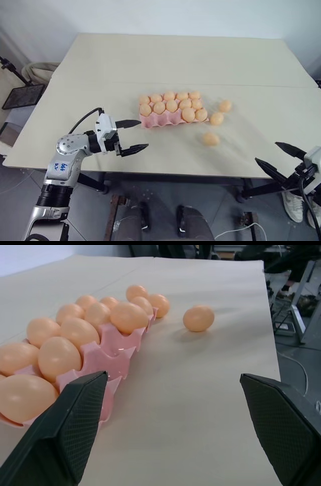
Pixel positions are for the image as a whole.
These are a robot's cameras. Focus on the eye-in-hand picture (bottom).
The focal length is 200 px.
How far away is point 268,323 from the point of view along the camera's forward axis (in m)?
0.303

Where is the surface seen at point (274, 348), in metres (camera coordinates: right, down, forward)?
(0.146, -0.023, 0.250)

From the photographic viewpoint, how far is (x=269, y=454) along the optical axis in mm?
77

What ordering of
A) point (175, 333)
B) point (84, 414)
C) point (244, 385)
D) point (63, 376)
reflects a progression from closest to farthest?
point (84, 414) → point (244, 385) → point (63, 376) → point (175, 333)

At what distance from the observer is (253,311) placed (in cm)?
33.7

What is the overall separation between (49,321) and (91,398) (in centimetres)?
16.0

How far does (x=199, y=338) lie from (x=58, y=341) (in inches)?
7.03

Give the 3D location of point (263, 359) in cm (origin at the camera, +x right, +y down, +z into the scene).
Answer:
(12.3, -0.8, 23.3)

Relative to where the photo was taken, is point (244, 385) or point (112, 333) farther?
point (112, 333)

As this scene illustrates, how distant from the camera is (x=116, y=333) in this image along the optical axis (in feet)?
0.722

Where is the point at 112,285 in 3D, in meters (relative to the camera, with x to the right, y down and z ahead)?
(-0.118, -0.200, 0.483)

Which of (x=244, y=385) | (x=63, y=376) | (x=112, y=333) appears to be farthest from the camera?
(x=112, y=333)

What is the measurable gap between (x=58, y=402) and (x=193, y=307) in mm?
230

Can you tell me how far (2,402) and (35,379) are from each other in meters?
0.024

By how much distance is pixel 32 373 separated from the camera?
16.2 centimetres

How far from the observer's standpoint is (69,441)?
6.2 cm

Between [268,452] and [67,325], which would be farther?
[67,325]

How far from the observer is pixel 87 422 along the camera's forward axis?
0.246ft

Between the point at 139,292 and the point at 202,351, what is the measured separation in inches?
5.23

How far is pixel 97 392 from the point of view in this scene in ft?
0.286

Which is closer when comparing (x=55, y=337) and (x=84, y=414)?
(x=84, y=414)

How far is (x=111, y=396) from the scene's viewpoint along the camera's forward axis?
0.549 ft

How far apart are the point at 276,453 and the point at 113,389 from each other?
0.127 meters
